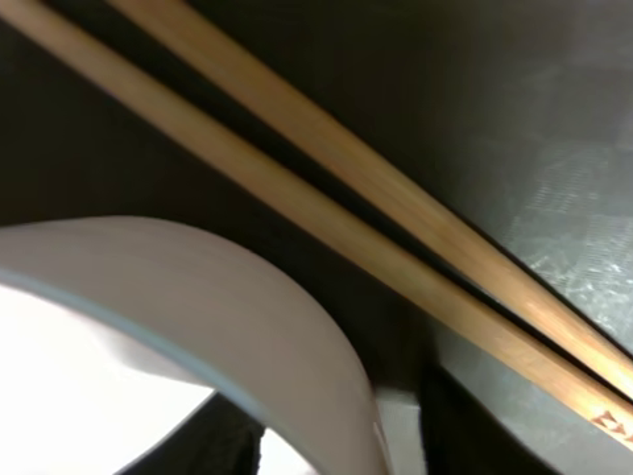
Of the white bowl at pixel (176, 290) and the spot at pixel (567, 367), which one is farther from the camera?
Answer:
spot at pixel (567, 367)
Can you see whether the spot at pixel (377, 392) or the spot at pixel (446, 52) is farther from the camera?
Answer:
spot at pixel (377, 392)
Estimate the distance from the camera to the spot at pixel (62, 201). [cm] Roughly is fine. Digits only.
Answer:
10
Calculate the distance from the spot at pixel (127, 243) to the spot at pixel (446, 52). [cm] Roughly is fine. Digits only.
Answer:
6
